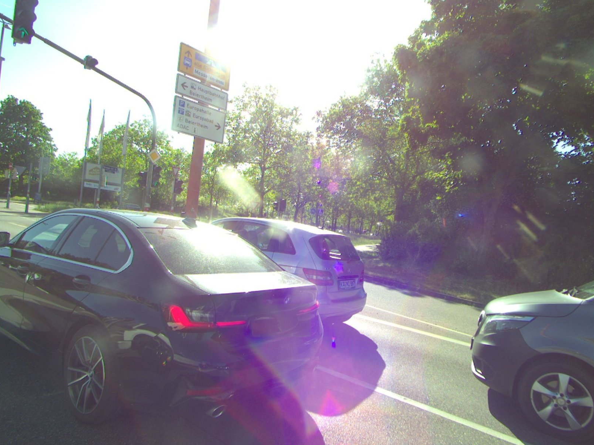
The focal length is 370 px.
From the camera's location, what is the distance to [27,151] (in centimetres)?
5479

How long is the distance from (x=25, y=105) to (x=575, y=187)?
229 feet

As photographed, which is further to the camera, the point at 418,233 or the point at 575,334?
the point at 418,233

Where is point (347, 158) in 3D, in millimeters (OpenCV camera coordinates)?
(3996, -4825, 28707)

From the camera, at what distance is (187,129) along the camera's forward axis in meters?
13.1

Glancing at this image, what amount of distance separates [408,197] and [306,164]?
10.3 meters

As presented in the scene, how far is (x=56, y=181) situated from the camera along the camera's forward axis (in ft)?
208

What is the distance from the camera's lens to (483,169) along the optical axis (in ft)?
38.2

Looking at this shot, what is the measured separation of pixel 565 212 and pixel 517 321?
13.3 metres

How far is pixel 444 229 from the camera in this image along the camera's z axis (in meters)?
15.9

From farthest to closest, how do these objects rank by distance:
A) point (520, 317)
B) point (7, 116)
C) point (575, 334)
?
1. point (7, 116)
2. point (520, 317)
3. point (575, 334)

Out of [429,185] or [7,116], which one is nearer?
[429,185]

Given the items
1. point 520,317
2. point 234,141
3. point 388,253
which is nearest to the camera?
point 520,317

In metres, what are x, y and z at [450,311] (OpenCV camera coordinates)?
(3.93, 2.18, 9.03)

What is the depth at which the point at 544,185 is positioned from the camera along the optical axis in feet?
47.7

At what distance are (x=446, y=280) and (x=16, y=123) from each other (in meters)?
65.3

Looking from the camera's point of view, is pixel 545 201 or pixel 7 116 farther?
pixel 7 116

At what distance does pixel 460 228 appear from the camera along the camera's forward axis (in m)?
16.5

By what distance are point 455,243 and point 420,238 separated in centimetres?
149

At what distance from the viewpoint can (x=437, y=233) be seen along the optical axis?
15.0 metres

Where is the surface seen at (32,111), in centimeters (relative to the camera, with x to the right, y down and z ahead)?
(-3834, -1550, 5650)

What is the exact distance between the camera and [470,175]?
45.5 feet

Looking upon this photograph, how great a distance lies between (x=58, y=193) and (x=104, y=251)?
7025 cm
